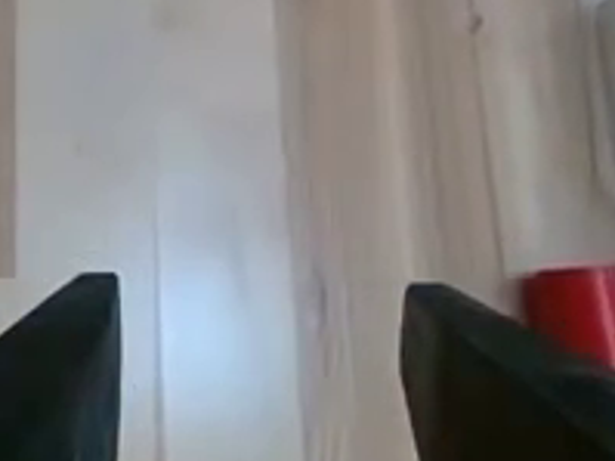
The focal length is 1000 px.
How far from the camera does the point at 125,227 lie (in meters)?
0.31

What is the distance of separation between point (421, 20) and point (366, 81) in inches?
1.36

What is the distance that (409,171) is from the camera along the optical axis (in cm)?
35.0

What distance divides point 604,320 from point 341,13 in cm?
13.4

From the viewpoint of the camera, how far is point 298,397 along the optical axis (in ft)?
1.05

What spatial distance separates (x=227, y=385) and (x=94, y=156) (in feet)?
0.27

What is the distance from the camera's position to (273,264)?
32.6 centimetres

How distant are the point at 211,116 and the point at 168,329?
7.1 cm

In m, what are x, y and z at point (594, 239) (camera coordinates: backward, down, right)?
(-0.373, 0.002, 0.100)

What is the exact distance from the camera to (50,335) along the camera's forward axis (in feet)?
0.29

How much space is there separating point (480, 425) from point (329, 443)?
0.786ft

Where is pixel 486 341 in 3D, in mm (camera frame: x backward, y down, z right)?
(-91, 9, 15)

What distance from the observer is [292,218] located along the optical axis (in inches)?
13.03

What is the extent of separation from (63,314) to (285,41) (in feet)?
0.85

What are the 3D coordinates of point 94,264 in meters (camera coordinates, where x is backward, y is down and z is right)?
(-0.303, 0.010, -0.066)

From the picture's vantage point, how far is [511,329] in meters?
0.10

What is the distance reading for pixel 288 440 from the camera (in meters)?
0.32

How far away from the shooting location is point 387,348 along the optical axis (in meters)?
0.34
